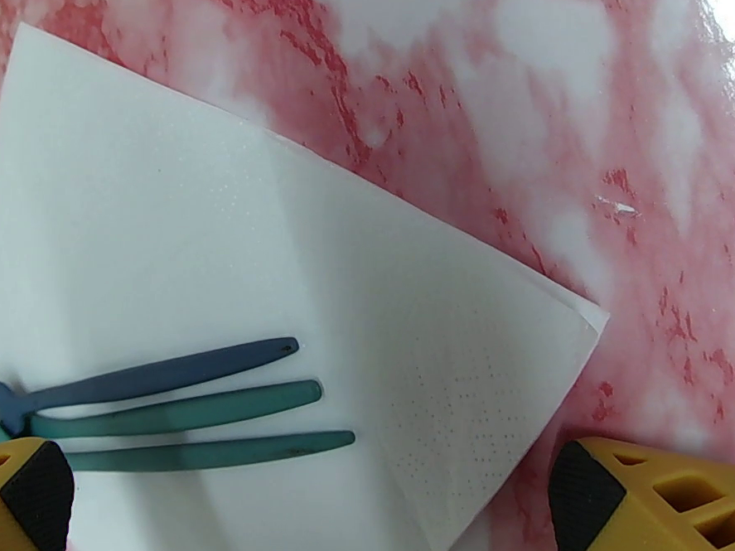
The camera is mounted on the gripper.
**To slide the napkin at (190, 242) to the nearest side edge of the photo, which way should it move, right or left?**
left

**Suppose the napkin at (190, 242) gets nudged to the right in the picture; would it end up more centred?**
yes

